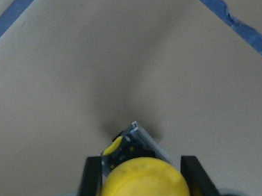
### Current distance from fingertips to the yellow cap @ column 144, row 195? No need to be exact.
~0.02 m.

